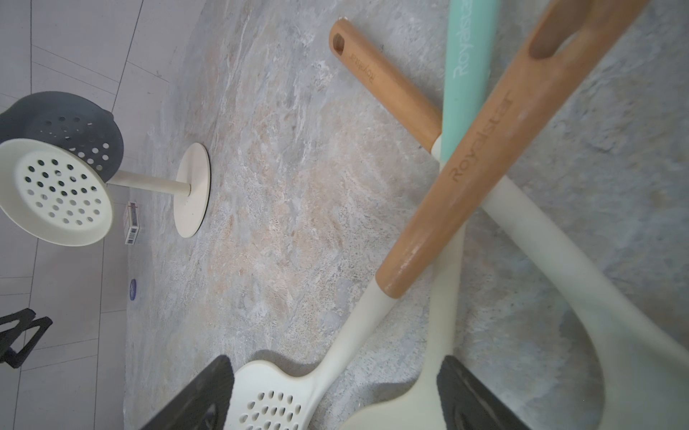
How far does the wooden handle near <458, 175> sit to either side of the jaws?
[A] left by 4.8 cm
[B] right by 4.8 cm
[B] right by 4.8 cm
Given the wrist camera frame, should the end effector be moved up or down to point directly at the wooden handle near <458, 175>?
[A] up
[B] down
[A] up
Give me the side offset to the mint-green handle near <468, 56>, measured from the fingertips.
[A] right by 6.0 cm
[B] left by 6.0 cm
[A] right by 6.0 cm
